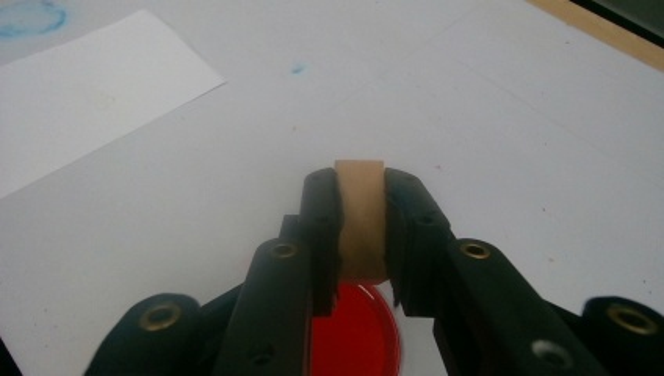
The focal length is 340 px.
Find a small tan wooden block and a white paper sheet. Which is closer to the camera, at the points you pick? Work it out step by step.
Small tan wooden block: at (360, 174), depth ≈ 10.2 cm
White paper sheet: at (86, 90), depth ≈ 22.9 cm
Compare the depths: 10.2 < 22.9
Closer: small tan wooden block
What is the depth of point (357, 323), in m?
0.161
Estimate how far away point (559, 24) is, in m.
0.348
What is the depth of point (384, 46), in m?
0.293
